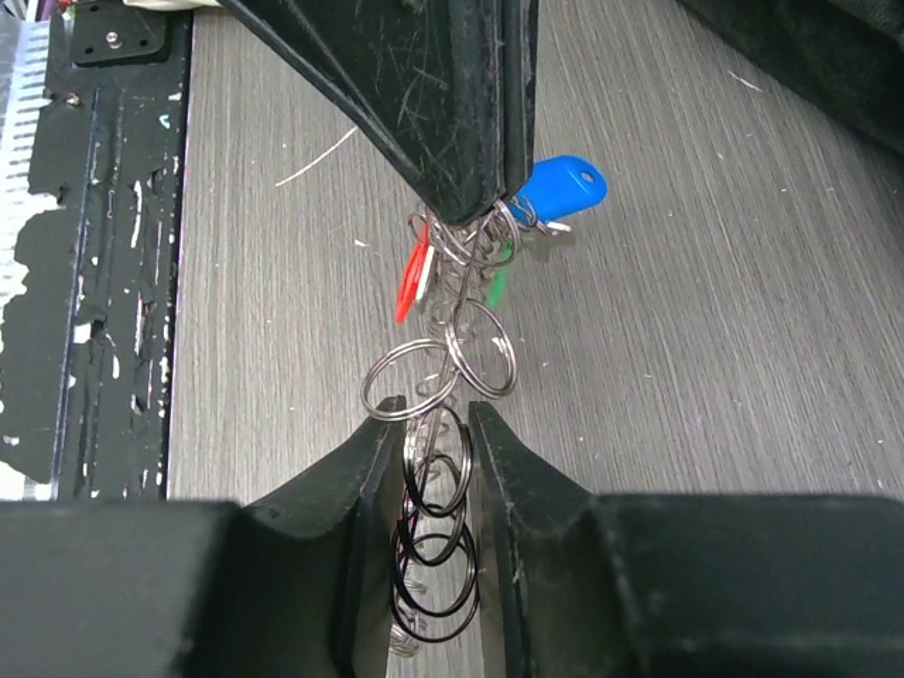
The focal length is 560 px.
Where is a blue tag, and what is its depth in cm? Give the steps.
Location: (562, 187)
Endpoints: (550, 159), (571, 213)
Apparent size = √((571 − 550)² + (213 − 159)²) = 58 px
True size ≈ 2.0 cm
Depth = focal length × true size / apparent size = 560 × 2.0 / 58 = 19.3 cm
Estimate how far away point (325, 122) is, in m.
0.371
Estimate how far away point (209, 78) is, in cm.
39.0
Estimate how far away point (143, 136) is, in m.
0.377
